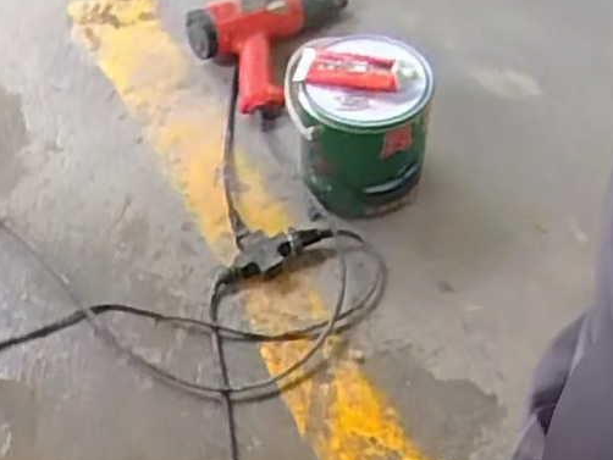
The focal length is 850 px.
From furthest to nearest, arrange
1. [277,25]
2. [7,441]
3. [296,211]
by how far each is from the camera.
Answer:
[277,25] > [296,211] > [7,441]

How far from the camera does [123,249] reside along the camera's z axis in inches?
41.88

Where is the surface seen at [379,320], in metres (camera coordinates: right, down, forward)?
(0.084, 0.105, 0.983)

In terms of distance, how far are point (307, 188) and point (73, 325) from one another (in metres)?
0.330

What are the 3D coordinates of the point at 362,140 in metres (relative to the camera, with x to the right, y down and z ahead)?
(0.063, -0.101, 0.966)

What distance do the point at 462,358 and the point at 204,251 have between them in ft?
1.112

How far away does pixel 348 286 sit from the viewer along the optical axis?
1005 mm

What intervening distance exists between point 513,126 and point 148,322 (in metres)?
0.598

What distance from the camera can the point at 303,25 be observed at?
1.280 m

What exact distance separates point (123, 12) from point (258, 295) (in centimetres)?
59.1

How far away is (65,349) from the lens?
38.05 inches

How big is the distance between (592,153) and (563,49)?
161 millimetres

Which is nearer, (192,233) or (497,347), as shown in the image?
(497,347)

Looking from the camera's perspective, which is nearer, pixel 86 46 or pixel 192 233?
pixel 192 233

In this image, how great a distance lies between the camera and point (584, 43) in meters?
1.276

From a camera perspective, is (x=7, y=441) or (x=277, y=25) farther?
(x=277, y=25)

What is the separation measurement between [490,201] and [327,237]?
29.5cm

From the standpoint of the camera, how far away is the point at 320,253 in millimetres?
1041

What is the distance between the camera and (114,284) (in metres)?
1.021

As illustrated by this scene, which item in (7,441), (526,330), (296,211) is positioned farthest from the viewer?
(296,211)

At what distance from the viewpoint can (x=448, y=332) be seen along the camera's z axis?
0.979 metres

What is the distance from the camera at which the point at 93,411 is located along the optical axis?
914mm

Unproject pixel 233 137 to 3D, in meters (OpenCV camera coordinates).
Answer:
(-0.100, -0.128, 1.179)
